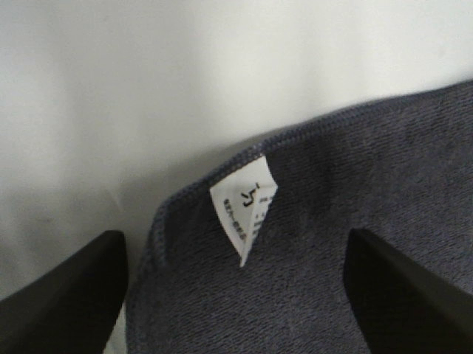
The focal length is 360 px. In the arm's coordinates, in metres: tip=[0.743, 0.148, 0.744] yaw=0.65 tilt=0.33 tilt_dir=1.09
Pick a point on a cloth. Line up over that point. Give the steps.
Cloth: pixel (383, 166)
Where the gripper would land: (232, 252)
Error right in the image ≈ 0.067 m
Error up in the image ≈ 0.025 m
Image right, in the arm's axes = (cos(yaw), sin(yaw)) = (cos(0.65), sin(0.65)) = (0.796, 0.605)
Image up, in the arm's axes = (-sin(yaw), cos(yaw)) = (-0.605, 0.796)
Move = error right × image right + error up × image up = 0.067 × (0.796, 0.605) + 0.025 × (-0.605, 0.796) = (0.038, 0.060) m
Goal = tip + move = (0.743, 0.148) + (0.038, 0.060) = (0.781, 0.208) m
Distance to move = √(0.038² + 0.060²) = 0.071 m
Lined up before moving (within 0.02 m)? 0.071 ≥ 0.02, so no
